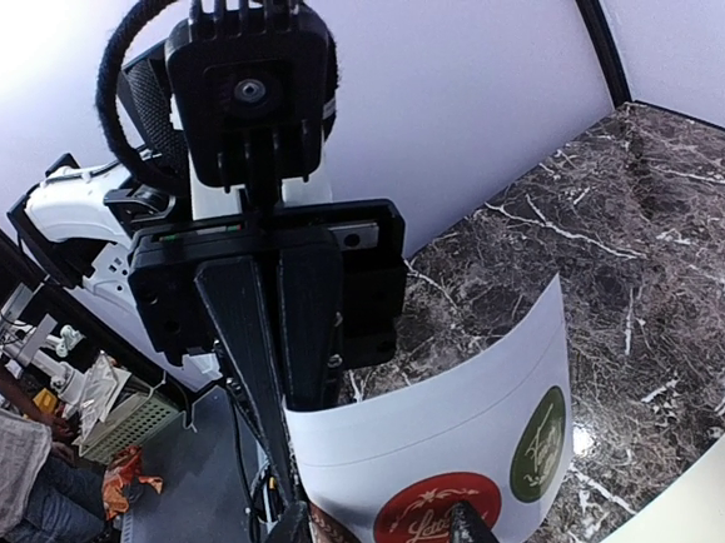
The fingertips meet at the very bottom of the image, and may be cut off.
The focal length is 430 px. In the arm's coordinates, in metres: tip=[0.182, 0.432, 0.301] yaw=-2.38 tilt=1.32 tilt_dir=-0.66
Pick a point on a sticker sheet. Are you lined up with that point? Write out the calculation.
Sticker sheet: pixel (477, 434)
Spot straight below the gripper: (379, 518)
Offset right in the image ≈ 0.029 m
Offset up in the image ≈ 0.010 m
Image right, in the arm's axes = (cos(yaw), sin(yaw)) = (cos(-2.38), sin(-2.38)) = (-0.724, -0.690)
Image up, in the arm's axes = (-sin(yaw), cos(yaw)) = (0.690, -0.724)
Move = offset right * image right + offset up * image up = 0.029 * (-0.724, -0.690) + 0.010 * (0.690, -0.724) = (-0.014, -0.027) m
New position = tip + move = (0.182, 0.432) + (-0.014, -0.027) = (0.168, 0.405) m
Distance to move = sqrt((-0.014)^2 + (-0.027)^2) = 0.030 m
Lined up (within 0.02 m)? 0.030 >= 0.02, so no
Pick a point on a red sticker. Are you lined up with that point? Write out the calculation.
Red sticker: pixel (412, 524)
Spot straight below the gripper: (379, 518)
Offset right in the image ≈ 0.006 m
Offset up in the image ≈ -0.002 m
Image right, in the arm's axes = (cos(yaw), sin(yaw)) = (cos(-2.38), sin(-2.38)) = (-0.724, -0.690)
Image up, in the arm's axes = (-sin(yaw), cos(yaw)) = (0.690, -0.724)
Move = offset right * image right + offset up * image up = 0.006 * (-0.724, -0.690) + (-0.002) * (0.690, -0.724) = (-0.006, -0.003) m
New position = tip + move = (0.182, 0.432) + (-0.006, -0.003) = (0.176, 0.429) m
Distance to move = sqrt((-0.006)^2 + (-0.003)^2) = 0.007 m
Lined up (within 0.02 m)? 0.007 < 0.02, so yes
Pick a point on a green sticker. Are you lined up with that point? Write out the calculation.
Green sticker: pixel (537, 456)
Spot straight below the gripper: (379, 518)
Offset right in the image ≈ 0.037 m
Offset up in the image ≈ 0.011 m
Image right, in the arm's axes = (cos(yaw), sin(yaw)) = (cos(-2.38), sin(-2.38)) = (-0.724, -0.690)
Image up, in the arm's axes = (-sin(yaw), cos(yaw)) = (0.690, -0.724)
Move = offset right * image right + offset up * image up = 0.037 * (-0.724, -0.690) + 0.011 * (0.690, -0.724) = (-0.019, -0.033) m
New position = tip + move = (0.182, 0.432) + (-0.019, -0.033) = (0.163, 0.399) m
Distance to move = sqrt((-0.019)^2 + (-0.033)^2) = 0.038 m
Lined up (within 0.02 m)? 0.038 >= 0.02, so no
